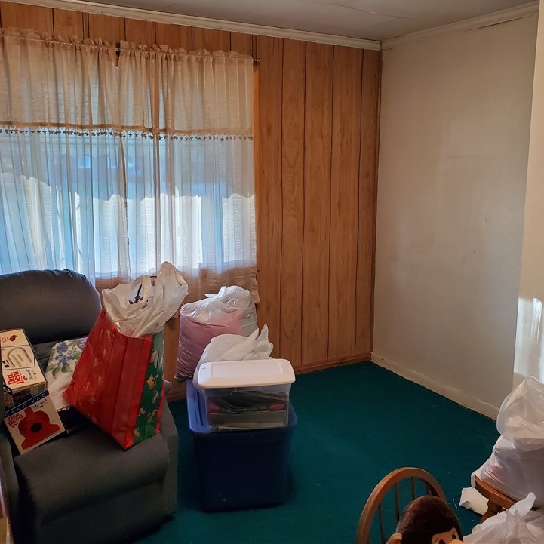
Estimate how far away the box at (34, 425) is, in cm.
235.3
